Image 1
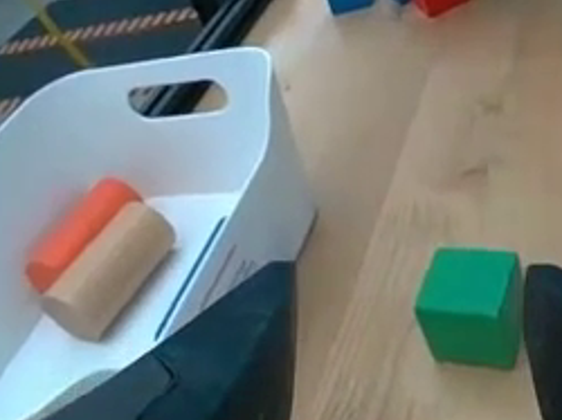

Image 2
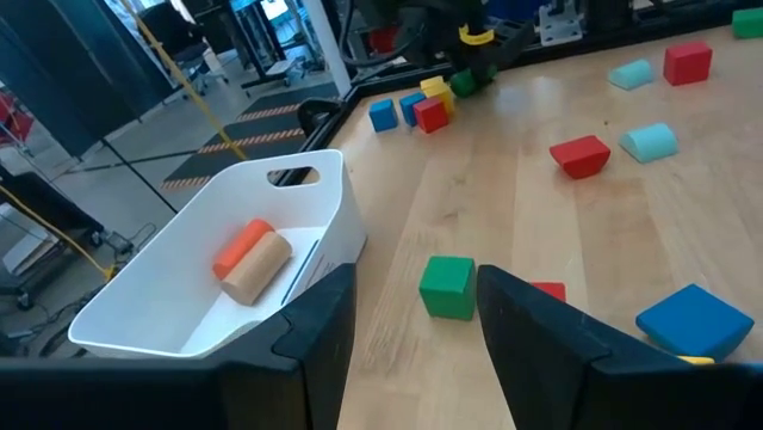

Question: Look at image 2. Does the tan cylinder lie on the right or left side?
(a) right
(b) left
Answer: (b) left

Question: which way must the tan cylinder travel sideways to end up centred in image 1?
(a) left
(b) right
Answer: (b) right

